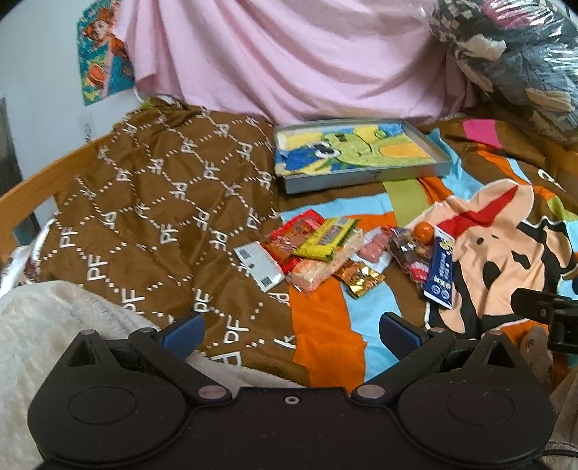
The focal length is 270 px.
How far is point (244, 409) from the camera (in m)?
0.053
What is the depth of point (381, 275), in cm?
36.0
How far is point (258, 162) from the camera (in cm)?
47.2
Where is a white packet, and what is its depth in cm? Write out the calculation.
Location: (258, 266)
Edge pixels: (248, 273), (270, 255)
Size in the image = sqrt((270 - 248)^2 + (273 - 255)^2) = 28 px
True size ≈ 3.9 cm
Distance from the camera = focal length * true size / size in the image = 270 * 3.9 / 28 = 37.6 cm
